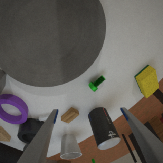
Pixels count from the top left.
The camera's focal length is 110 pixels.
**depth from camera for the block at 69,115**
29.8 cm

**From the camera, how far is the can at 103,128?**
25.7 cm

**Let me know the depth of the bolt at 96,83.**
25.4 cm

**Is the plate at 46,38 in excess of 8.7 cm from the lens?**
yes

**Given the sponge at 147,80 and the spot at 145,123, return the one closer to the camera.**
the sponge at 147,80

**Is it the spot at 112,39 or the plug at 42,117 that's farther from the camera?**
the plug at 42,117

